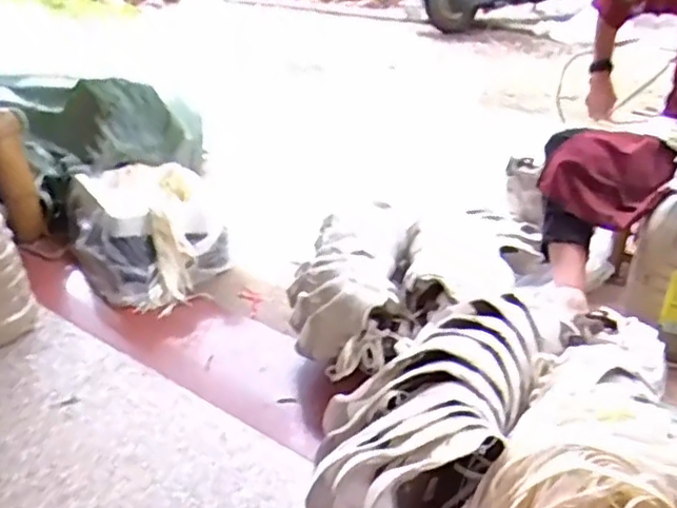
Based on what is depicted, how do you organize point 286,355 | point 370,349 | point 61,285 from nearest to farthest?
point 370,349 → point 286,355 → point 61,285

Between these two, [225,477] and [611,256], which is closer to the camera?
[225,477]

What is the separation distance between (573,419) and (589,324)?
0.546 m

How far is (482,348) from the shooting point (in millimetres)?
872

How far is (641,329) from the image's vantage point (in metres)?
1.254

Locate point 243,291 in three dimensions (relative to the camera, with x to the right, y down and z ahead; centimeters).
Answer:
(-21.2, 8.4, 155.0)

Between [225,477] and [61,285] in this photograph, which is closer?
[225,477]

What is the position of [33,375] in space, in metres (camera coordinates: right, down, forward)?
(-0.566, 0.226, 1.301)

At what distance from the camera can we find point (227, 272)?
1.569m

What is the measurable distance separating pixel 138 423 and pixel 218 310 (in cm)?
37.8

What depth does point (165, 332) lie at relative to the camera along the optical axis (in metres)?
1.450

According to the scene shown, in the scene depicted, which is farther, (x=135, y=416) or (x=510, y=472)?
(x=135, y=416)

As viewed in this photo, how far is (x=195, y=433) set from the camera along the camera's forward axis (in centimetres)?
115.5

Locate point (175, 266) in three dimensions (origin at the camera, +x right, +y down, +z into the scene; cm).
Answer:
(-35.9, 2.7, 152.8)

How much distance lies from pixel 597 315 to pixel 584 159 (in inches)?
17.84

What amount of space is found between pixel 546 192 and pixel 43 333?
1.109m

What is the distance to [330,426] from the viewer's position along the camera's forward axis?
2.938 ft

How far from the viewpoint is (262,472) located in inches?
42.04

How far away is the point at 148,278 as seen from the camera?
1.509 m

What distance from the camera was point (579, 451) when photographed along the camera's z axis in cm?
65.4

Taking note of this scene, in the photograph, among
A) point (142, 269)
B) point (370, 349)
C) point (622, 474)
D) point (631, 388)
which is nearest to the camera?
point (622, 474)

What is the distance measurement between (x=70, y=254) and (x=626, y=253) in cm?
145.3

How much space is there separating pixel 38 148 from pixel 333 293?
40.57 inches
